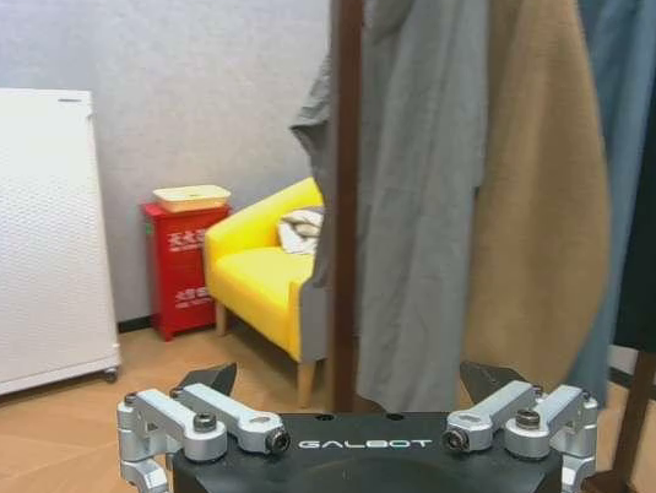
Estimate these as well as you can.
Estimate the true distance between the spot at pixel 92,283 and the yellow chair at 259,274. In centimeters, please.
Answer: 59.6 centimeters
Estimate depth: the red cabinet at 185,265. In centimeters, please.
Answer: 213.1 centimeters
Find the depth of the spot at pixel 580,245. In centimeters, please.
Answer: 45.7 centimeters
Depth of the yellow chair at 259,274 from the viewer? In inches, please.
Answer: 73.1 inches
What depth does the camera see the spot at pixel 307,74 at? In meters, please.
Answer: 2.438 meters
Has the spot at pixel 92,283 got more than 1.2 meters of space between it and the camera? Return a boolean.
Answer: True
